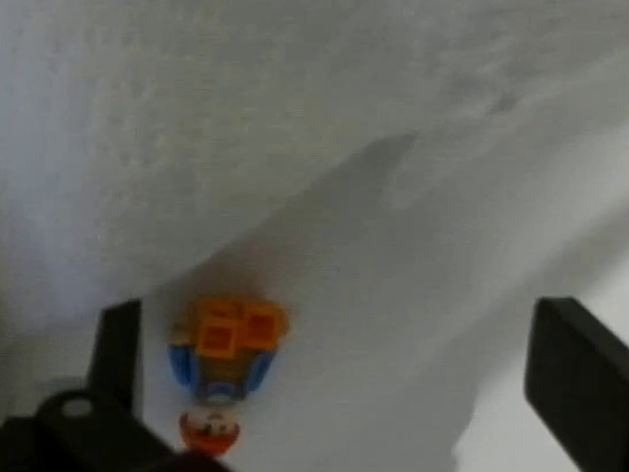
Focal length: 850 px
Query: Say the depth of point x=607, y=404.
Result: That's 143 millimeters.
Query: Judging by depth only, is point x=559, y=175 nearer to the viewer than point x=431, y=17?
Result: Nope
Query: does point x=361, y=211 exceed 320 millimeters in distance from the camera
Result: Nope
